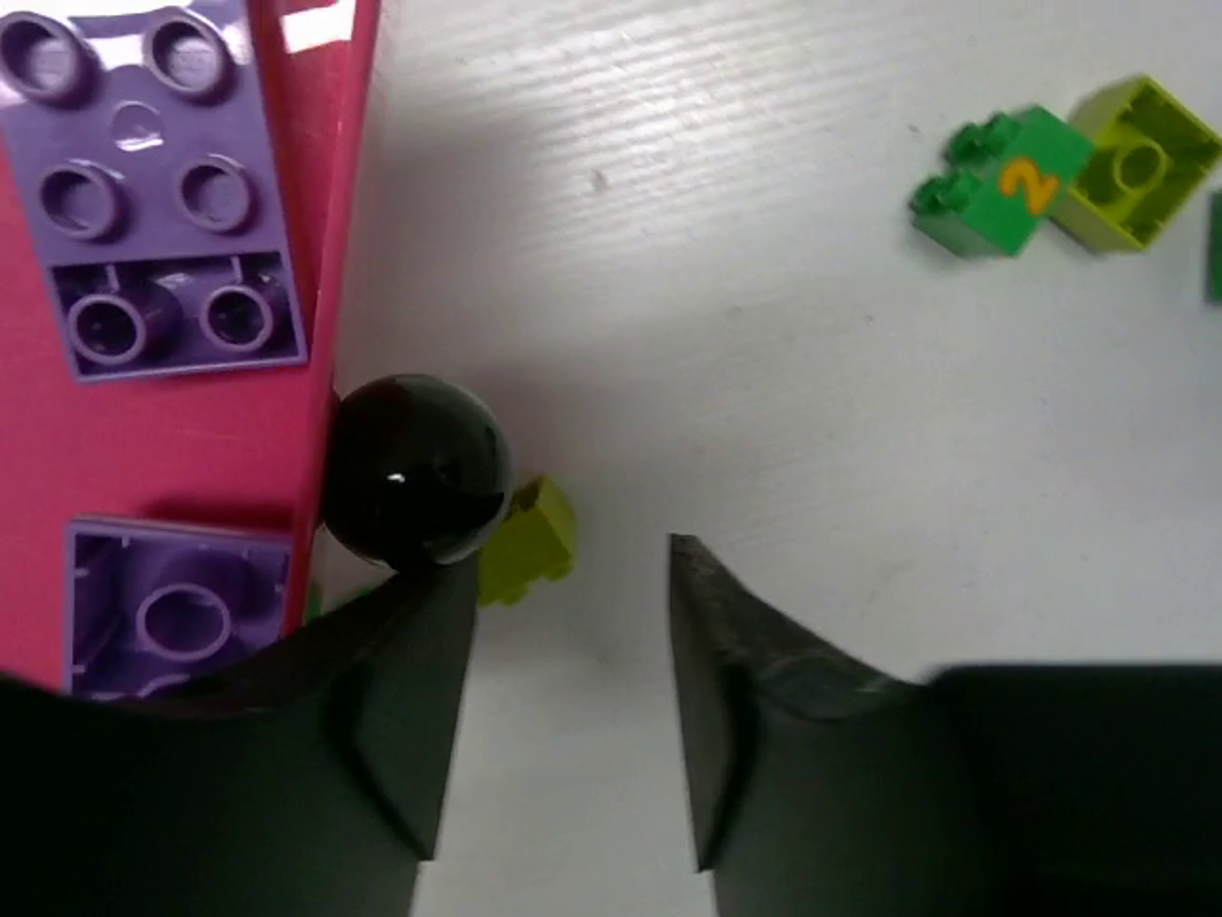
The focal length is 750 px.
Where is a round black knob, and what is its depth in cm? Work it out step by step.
Location: (411, 469)
Endpoints: (407, 568), (434, 379)
Size in the image = sqrt((434 - 407)**2 + (568 - 379)**2) = 191 px
True size ~ 2.9 cm
Depth = focal length * true size / size in the image = 750 * 2.9 / 191 = 11.4 cm
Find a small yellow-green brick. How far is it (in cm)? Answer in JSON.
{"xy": [526, 541], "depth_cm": 21.2}
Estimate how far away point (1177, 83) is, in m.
0.207
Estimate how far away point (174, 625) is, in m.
0.103
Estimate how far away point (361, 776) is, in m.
0.083
